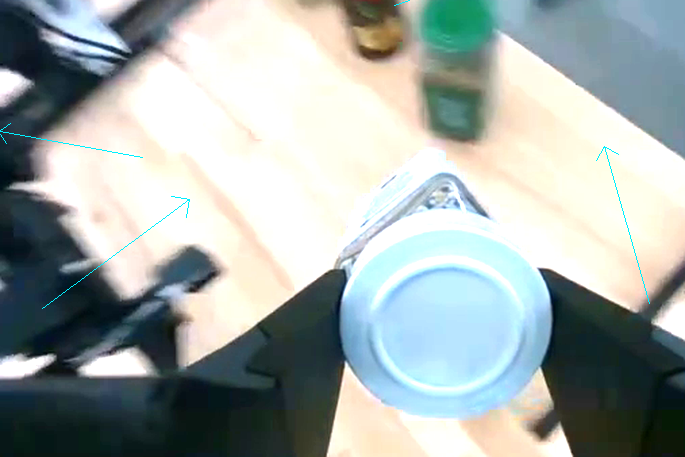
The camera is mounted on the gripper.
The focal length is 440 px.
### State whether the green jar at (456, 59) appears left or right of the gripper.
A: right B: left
A

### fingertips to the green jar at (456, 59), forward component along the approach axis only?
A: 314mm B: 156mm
B

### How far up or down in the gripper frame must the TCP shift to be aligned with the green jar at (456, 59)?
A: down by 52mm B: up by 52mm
B

